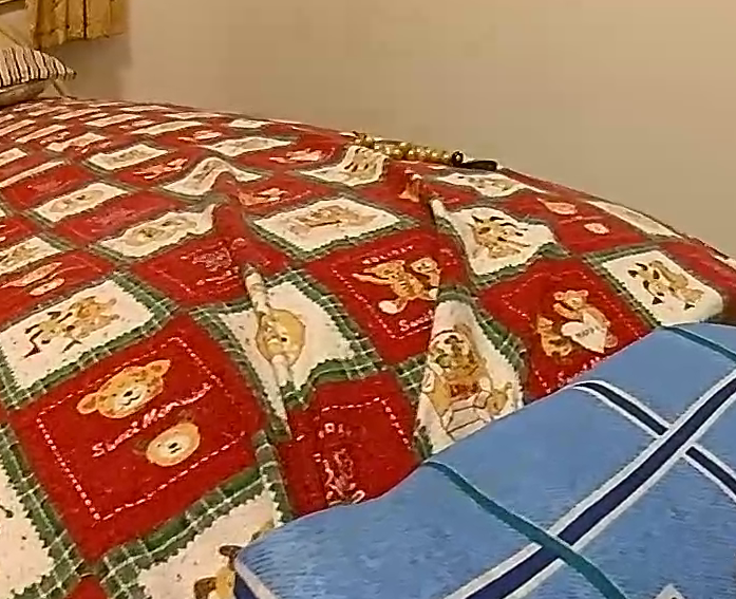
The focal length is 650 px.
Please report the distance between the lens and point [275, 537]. About 0.160 m.
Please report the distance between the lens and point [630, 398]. About 0.230 m.
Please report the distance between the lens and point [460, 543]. About 0.163 m.
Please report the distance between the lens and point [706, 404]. About 0.229 m.
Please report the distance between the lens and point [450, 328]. About 0.284 m.
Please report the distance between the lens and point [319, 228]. About 0.397 m.
